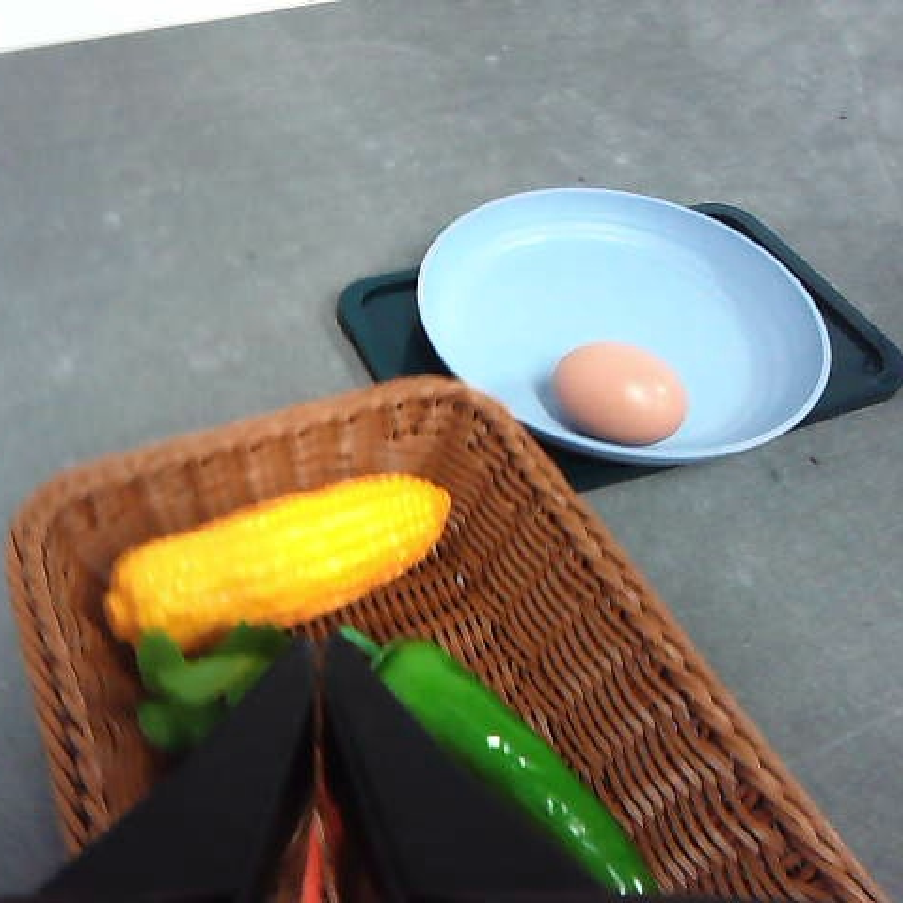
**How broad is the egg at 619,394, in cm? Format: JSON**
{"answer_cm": 6.2}

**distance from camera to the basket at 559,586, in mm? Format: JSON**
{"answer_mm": 314}

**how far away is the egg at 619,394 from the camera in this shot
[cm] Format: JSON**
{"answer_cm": 38.3}

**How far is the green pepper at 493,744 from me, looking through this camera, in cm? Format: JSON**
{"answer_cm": 27.7}

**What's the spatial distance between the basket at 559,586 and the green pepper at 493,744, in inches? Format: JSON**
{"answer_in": 2.6}

